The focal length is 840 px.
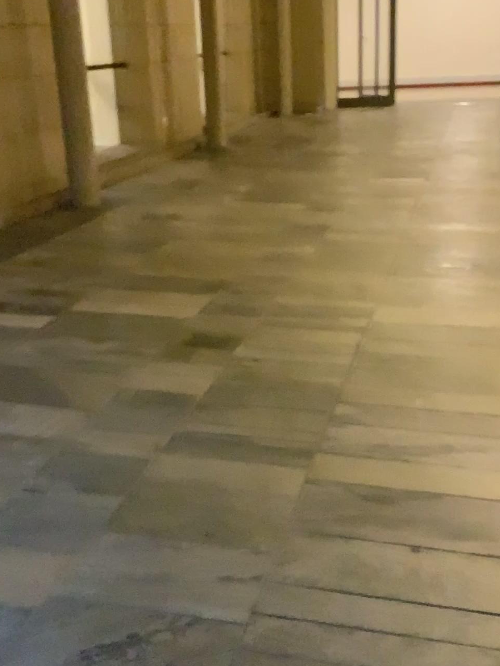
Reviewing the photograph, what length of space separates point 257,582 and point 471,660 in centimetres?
48

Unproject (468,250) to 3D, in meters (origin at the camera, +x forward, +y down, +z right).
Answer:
(4.43, -0.44, 1.16)

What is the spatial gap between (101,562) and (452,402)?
4.23ft

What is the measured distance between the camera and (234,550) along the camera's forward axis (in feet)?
6.57

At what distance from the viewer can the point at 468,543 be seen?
2007 mm

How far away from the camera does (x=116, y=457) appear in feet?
8.09

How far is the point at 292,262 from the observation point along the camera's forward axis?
167 inches

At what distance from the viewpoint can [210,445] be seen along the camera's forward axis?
2.52 meters

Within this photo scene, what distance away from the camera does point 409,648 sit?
5.52 feet

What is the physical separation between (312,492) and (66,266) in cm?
247

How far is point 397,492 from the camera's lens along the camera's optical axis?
7.32 ft

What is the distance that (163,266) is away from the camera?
4246mm

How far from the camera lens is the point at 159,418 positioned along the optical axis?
106 inches

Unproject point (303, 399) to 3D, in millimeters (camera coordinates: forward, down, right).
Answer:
(2794, 218, 179)

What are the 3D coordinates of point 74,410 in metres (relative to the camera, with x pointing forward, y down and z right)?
(2.77, 0.25, -0.58)
